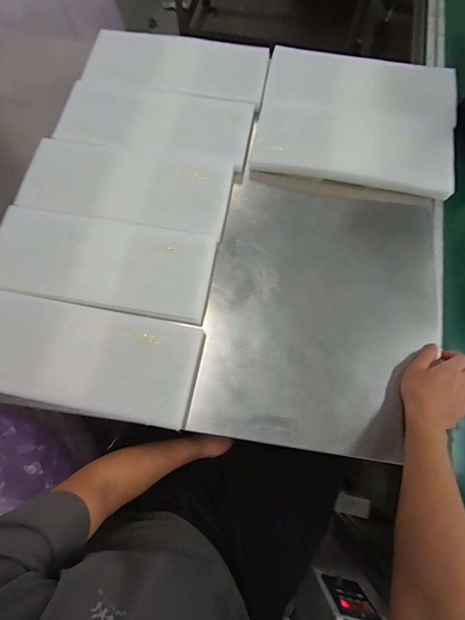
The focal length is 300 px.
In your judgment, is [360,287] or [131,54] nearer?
[360,287]

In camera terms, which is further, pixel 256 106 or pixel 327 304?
pixel 256 106

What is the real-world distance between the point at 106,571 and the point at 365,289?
20.35 inches

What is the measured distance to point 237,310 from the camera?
0.53 meters

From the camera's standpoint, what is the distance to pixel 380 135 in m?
0.60

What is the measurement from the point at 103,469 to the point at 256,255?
0.42 metres

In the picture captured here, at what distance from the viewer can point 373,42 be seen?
1.60 metres

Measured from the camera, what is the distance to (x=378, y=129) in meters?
0.60

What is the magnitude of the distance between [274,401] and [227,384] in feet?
0.26

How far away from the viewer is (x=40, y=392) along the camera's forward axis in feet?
1.56

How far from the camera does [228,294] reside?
0.54 m

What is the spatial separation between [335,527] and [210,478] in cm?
38.2

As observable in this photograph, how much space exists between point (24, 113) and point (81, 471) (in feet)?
2.65

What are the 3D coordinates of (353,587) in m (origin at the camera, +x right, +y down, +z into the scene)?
(0.194, 0.447, 0.489)

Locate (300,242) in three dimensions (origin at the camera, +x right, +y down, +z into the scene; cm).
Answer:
(13.0, -12.8, 57.7)

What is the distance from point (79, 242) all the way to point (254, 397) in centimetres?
39.9

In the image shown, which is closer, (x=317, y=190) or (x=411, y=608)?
(x=411, y=608)

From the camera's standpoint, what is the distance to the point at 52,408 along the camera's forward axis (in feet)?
1.56

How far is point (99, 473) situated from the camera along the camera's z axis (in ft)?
1.34

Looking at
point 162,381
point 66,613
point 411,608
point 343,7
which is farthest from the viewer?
point 343,7

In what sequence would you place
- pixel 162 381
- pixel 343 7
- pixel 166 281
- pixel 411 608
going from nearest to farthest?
pixel 411 608
pixel 162 381
pixel 166 281
pixel 343 7

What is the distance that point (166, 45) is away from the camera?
669mm

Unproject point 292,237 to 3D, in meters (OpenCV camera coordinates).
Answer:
(0.114, -0.139, 0.581)
